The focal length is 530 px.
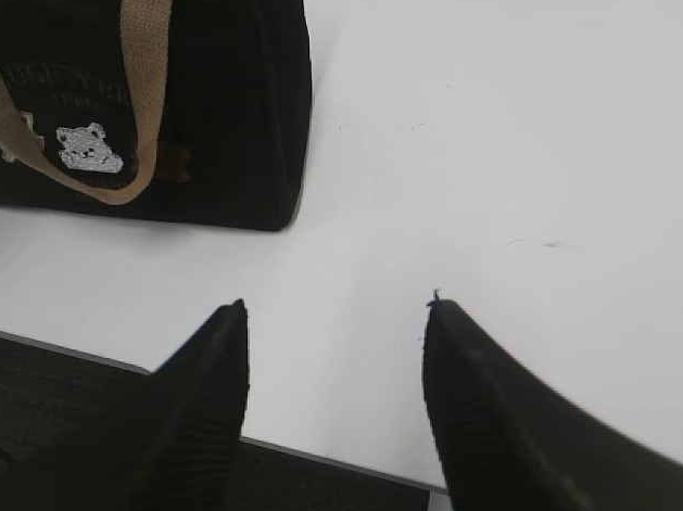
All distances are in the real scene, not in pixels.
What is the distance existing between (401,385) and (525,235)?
0.479 ft

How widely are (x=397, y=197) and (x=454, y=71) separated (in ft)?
0.50

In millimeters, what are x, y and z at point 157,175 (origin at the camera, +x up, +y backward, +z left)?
(52, -346, 119)

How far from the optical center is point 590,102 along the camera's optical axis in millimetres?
456

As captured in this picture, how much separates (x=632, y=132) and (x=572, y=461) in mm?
449

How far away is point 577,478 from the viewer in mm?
62

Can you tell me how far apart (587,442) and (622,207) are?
15.00 inches

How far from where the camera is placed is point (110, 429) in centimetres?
7.3

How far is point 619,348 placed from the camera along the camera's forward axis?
345 millimetres

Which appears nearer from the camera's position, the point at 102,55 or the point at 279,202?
the point at 102,55

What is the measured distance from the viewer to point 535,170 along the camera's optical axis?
0.42 meters

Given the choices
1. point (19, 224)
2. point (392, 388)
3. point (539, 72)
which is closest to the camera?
point (392, 388)

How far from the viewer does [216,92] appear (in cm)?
29.7

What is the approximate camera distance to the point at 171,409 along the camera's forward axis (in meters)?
0.08

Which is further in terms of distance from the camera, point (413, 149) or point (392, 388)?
point (413, 149)

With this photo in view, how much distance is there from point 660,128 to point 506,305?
0.23 meters

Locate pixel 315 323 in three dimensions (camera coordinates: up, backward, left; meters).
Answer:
(-0.044, -0.348, 0.017)

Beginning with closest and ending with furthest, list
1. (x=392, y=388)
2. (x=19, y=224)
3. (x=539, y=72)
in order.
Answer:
(x=392, y=388) → (x=19, y=224) → (x=539, y=72)

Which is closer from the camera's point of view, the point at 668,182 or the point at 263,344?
the point at 263,344

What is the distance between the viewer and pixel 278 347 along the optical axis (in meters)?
0.34

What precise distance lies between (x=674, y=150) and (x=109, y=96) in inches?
16.65

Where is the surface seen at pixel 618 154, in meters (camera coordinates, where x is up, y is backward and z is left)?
(0.081, -0.427, -0.222)

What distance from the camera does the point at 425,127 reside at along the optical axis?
43.7cm
